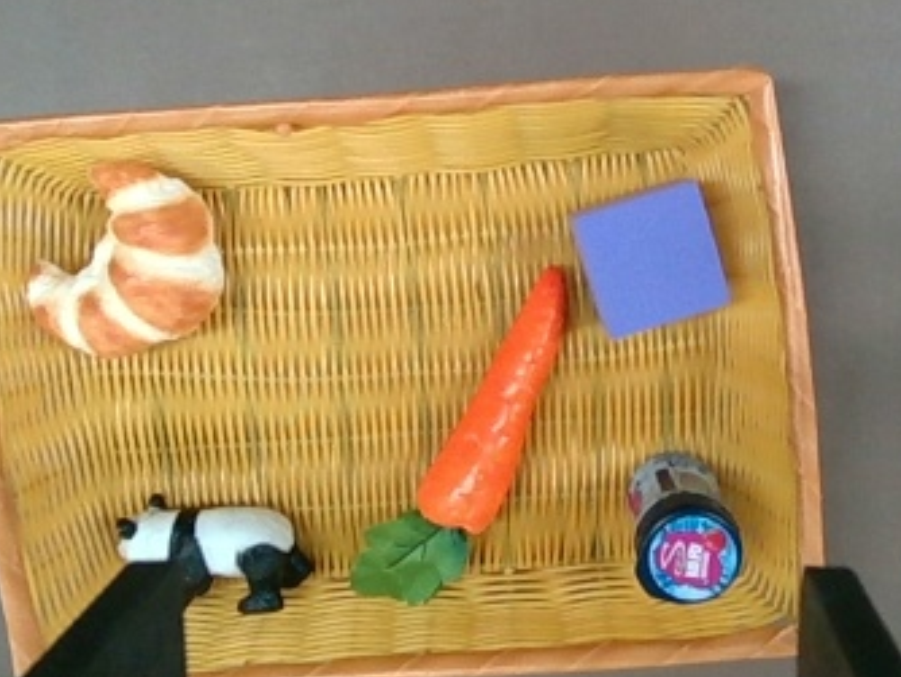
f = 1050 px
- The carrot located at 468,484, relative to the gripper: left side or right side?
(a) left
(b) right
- (a) left
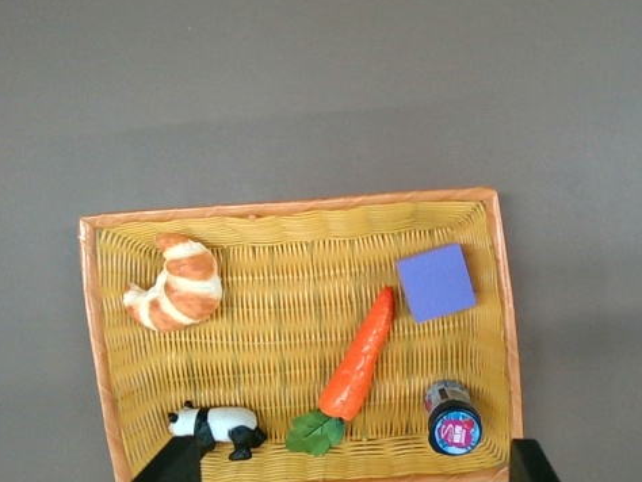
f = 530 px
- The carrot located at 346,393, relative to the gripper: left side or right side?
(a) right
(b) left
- (b) left
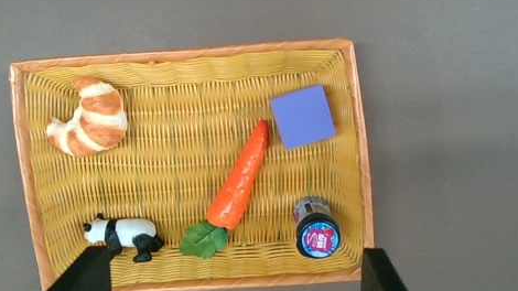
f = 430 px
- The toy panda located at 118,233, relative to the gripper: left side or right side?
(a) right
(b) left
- (b) left
